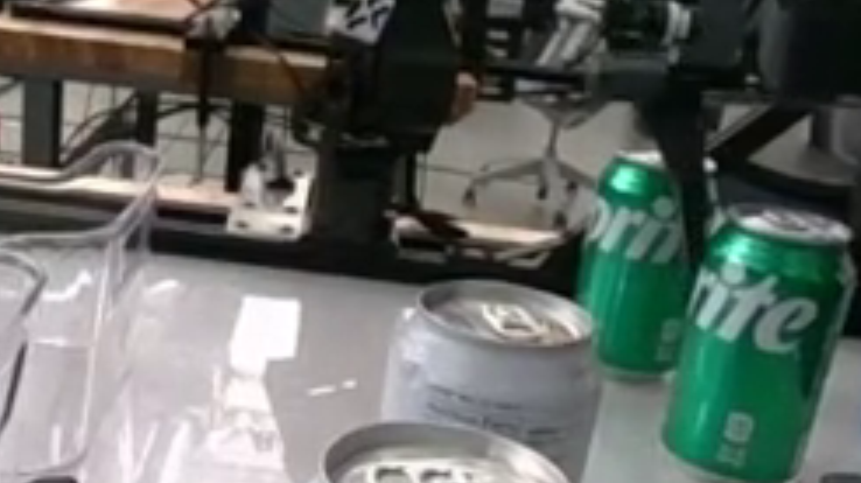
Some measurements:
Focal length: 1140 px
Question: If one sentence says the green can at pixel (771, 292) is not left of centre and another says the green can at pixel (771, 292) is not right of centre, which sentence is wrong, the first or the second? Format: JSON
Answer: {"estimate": "the second"}

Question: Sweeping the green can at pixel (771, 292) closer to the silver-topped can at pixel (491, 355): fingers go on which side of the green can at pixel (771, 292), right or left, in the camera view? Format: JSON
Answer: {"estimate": "right"}

